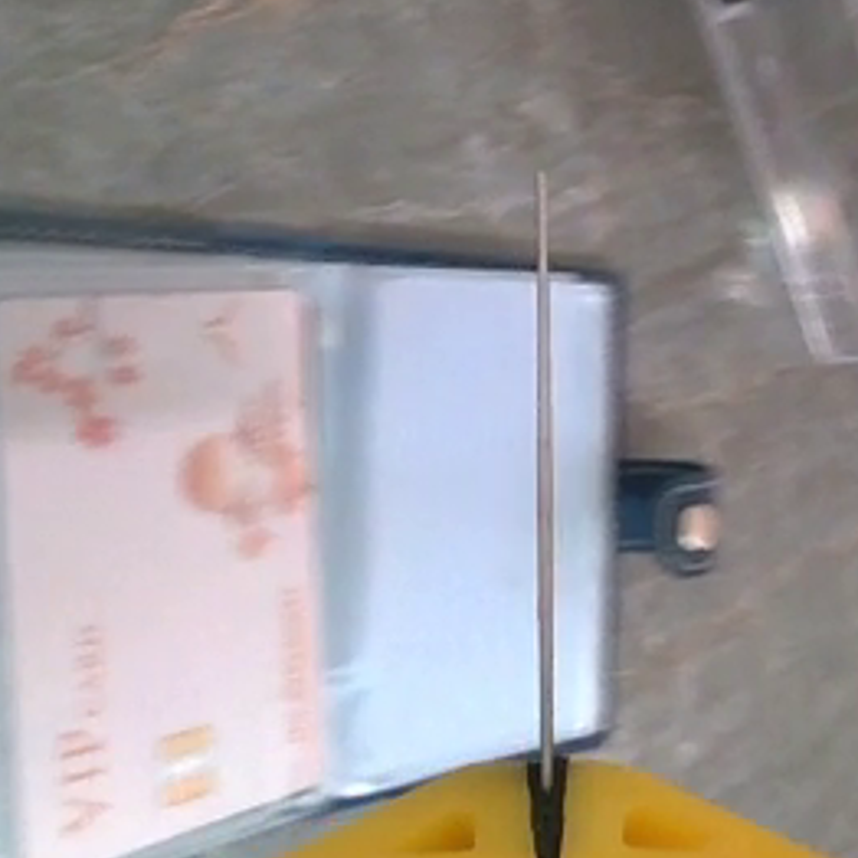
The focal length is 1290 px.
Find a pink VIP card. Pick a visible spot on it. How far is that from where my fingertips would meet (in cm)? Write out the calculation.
Where the fingertips would meet: pixel (547, 833), depth: about 9.4 cm
Pink VIP card: pixel (149, 410), depth: about 19.9 cm
Forward = object depth - fingertip depth = 19.9 - 9.4 = 10.5 cm
Right of the fingertips: about -6.0 cm
Down from the fingertips: about -2.6 cm
Distance = sqrt(forward^2 + right^2 + down^2) = sqrt(10.5^2 + (-6.0)^2 + (-2.6)^2) = 12.4 cm
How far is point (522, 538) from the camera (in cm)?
25.7
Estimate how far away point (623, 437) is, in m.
0.291
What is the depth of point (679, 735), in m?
0.308
